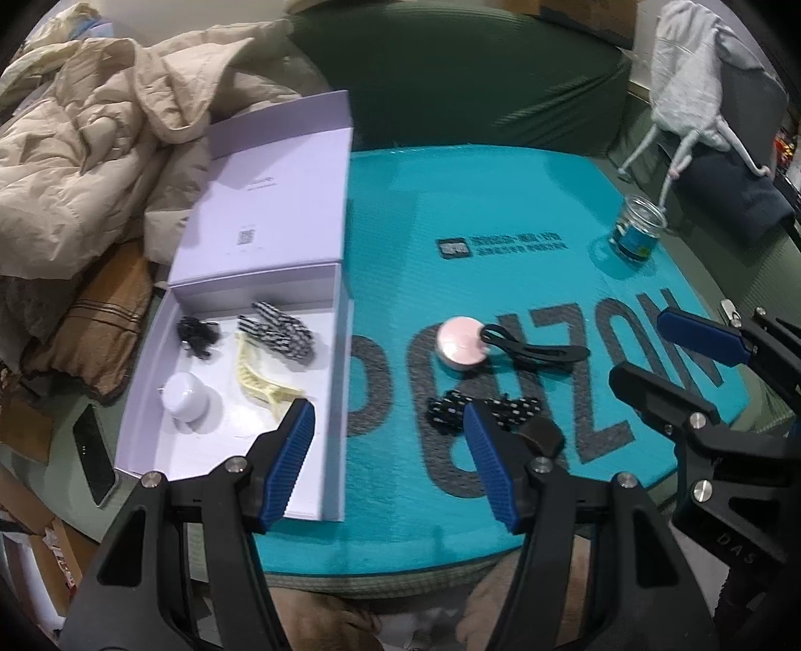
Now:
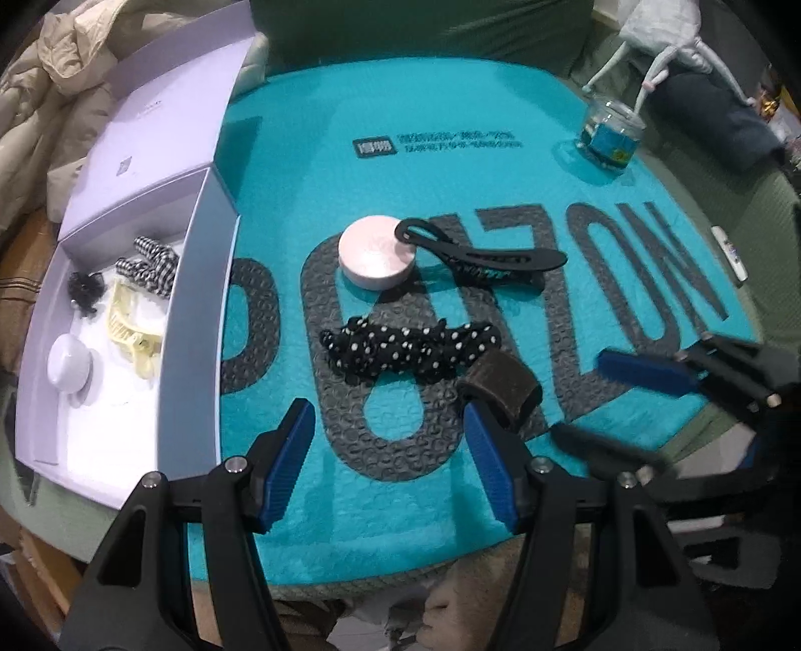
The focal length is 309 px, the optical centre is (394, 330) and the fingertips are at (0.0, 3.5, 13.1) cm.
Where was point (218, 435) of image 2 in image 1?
[345, 466]
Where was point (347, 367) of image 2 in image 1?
[442, 423]
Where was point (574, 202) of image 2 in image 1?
[602, 298]
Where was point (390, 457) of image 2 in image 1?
[466, 482]
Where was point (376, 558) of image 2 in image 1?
[452, 550]
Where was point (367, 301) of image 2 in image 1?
[455, 378]
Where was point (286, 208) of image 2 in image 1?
[389, 297]
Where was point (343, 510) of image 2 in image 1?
[432, 516]
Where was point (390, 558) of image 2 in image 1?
[462, 550]
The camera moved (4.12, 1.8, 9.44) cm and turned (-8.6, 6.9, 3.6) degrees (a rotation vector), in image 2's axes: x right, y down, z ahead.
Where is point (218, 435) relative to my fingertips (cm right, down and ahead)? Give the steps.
In image 1: (345, 466)
Lens distortion: too large to triangulate
Depth ≈ 15.9 cm
Right of the camera ≈ -10.8 cm
Down from the camera ≈ 6.5 cm
Offset = (right, down, depth) - fingertips = (-10.8, 6.5, 15.9) - (0.0, 3.5, 13.1) = (-10.8, 3.0, 2.8) cm
Between the fingers? no
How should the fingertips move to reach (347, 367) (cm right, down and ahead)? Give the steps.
In image 1: (442, 423)
Lens distortion: small
Without the rotation = (442, 423) rotated by (8.6, -6.9, -3.6) degrees = (408, 372)
Shift in x = 408 - 347 = 61 px
Pixels from centre = 408 - 394 = 14 px
Depth = (focal length * move right - pixels from centre * move ahead) / shift = (309 * 4.12 - 14 * 9.44) / 61 = (1273.08 - 132.16) / 61 = 1140.92 / 61 = 18.7 cm
Right of the camera = (x - centre x) * depth / focal length = (347 - 394) * 18.7 / 309 = -2.8 cm
Down from the camera = (y - centre y) * depth / focal length = (367 - 330) * 18.7 / 309 = 2.2 cm
Offset = (right, down, depth) - fingertips = (-2.8, 2.2, 18.7) - (0.0, 3.5, 13.1) = (-2.8, -1.3, 5.6) cm
Between the fingers? no
